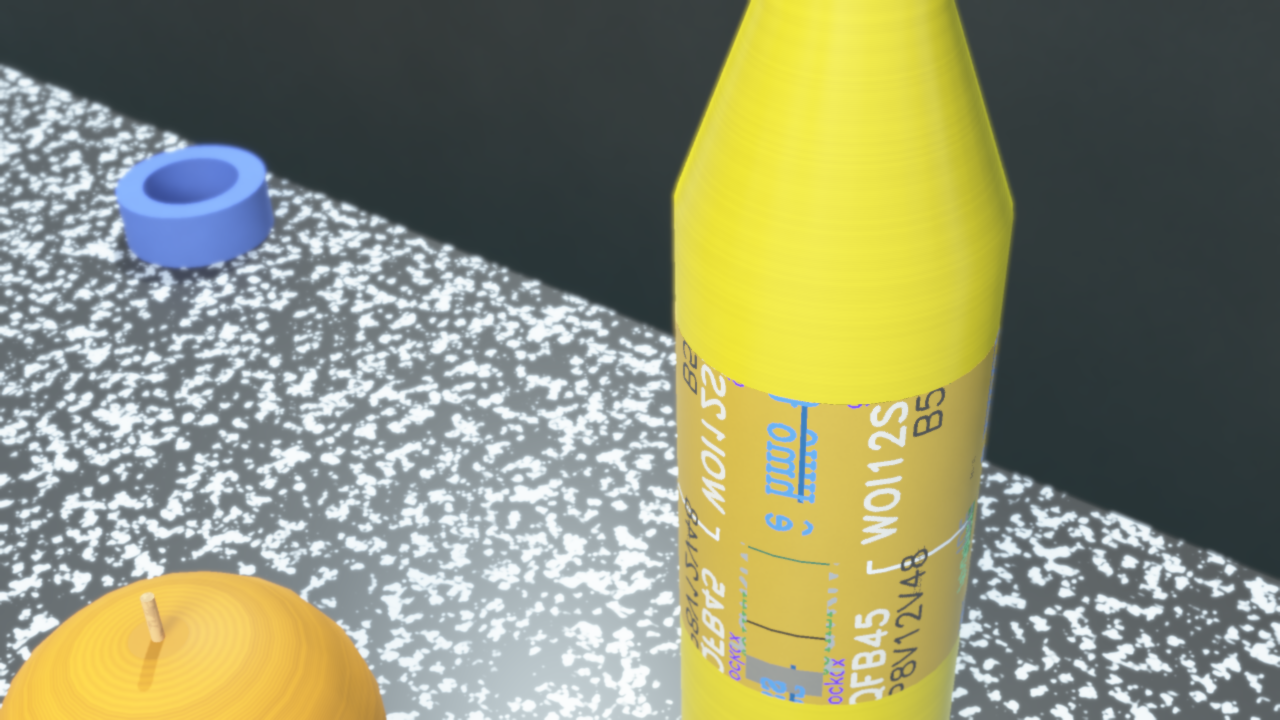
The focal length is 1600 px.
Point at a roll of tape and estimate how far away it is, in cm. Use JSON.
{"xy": [200, 223], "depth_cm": 52.5}
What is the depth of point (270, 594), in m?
0.31
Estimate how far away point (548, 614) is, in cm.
39.7
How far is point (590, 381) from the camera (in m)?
0.48
